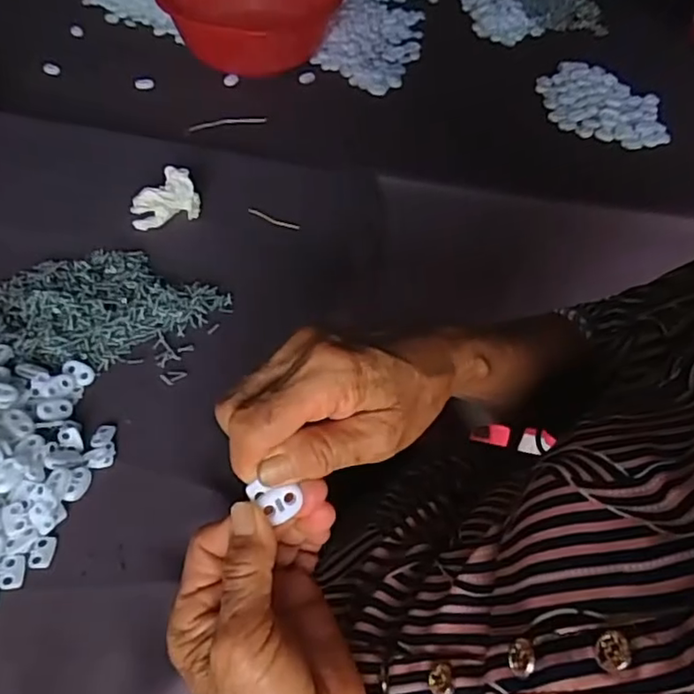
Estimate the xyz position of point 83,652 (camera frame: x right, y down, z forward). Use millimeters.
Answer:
(-137, 159, 314)

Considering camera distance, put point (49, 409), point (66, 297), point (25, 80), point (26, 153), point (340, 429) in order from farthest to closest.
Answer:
point (25, 80)
point (26, 153)
point (66, 297)
point (49, 409)
point (340, 429)

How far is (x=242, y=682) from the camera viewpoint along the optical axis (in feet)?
0.724

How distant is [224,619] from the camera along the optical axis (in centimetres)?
23.1

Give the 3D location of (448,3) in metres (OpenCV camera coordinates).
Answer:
(0.172, -0.578, 1.015)

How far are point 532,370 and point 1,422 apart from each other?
330 millimetres

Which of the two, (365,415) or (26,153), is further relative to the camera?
(26,153)

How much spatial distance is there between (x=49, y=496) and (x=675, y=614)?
1.084 ft

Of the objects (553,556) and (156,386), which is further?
(156,386)

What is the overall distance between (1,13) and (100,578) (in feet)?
2.858

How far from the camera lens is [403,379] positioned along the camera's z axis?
0.260m

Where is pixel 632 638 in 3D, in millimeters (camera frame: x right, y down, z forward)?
(89, 91, 188)

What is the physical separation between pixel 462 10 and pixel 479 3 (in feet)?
0.108

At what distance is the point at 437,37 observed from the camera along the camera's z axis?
931 millimetres

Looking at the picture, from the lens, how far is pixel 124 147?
0.657 metres

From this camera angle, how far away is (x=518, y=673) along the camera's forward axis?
20.8 centimetres

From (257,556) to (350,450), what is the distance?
5.7 cm

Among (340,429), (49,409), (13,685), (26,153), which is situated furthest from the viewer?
(26,153)

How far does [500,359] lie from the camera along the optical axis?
0.317 metres

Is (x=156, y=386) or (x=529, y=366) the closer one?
(x=529, y=366)

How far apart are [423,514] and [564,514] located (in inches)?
4.74

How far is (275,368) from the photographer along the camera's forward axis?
25.9cm

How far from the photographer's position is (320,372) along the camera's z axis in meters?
0.242
